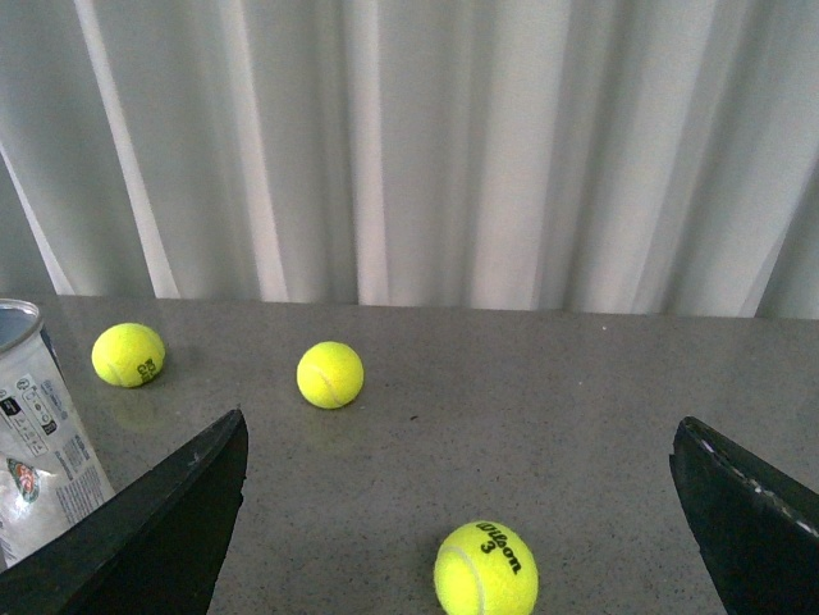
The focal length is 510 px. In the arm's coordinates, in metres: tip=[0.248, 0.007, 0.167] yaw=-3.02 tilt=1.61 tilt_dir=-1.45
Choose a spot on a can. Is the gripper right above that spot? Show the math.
Can: at (55, 483)
Going straight down, the gripper lands: below the image
Offset right in the image ≈ -0.212 m
Offset up in the image ≈ 0.129 m
Image right, in the arm's axes = (cos(yaw), sin(yaw)) = (cos(-3.02), sin(-3.02)) = (-0.993, -0.121)
Image up, in the arm's axes = (-sin(yaw), cos(yaw)) = (0.121, -0.993)
Move = offset right × image right + offset up × image up = -0.212 × (-0.993, -0.121) + 0.129 × (0.121, -0.993) = (0.226, -0.102) m
Goal = tip + move = (0.248, 0.007) + (0.226, -0.102) = (0.474, -0.095) m
Length of the move = √(0.226² + (-0.102)²) = 0.248 m
Lined up (within 0.02 m)? 0.248 ≥ 0.02, so no
